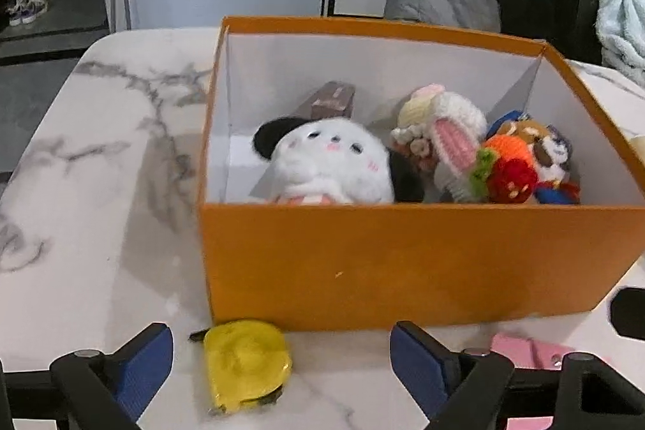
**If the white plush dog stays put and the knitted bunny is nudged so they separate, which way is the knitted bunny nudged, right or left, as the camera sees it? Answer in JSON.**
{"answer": "right"}

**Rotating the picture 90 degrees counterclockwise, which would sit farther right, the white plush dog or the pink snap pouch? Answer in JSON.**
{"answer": "the pink snap pouch"}

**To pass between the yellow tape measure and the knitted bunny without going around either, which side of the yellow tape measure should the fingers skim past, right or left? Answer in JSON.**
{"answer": "right"}

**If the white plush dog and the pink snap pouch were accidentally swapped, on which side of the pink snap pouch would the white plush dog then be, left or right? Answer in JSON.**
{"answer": "right"}

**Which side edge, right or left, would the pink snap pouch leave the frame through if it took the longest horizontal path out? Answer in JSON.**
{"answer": "left"}

